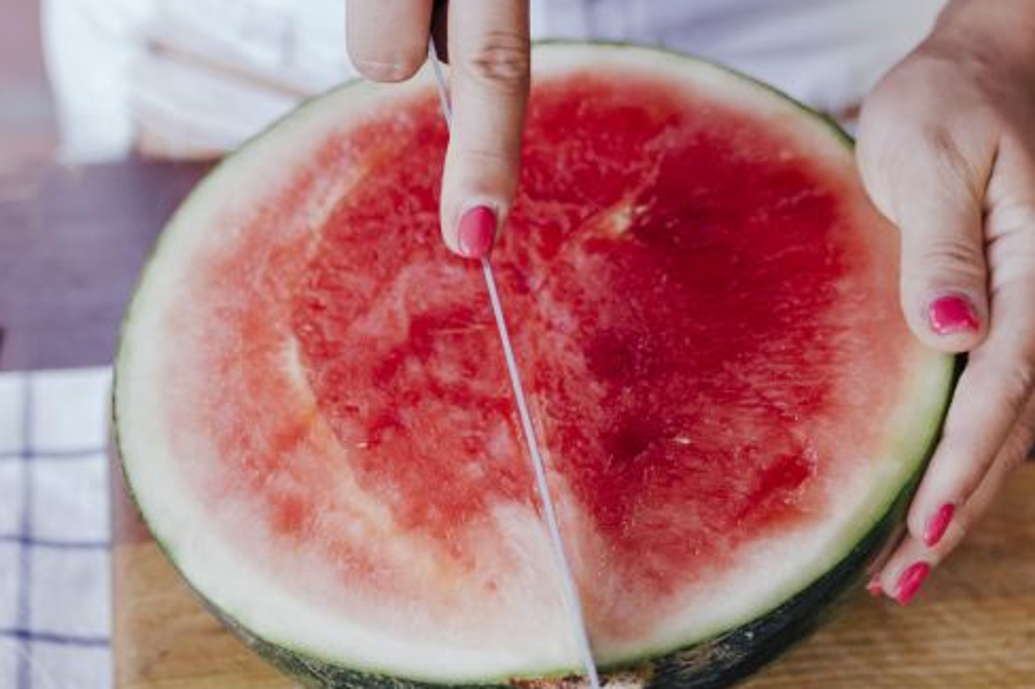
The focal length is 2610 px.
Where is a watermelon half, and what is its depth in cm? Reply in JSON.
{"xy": [628, 380], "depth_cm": 71.4}
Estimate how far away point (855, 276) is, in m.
0.740
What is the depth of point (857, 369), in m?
0.716
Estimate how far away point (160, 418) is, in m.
0.706
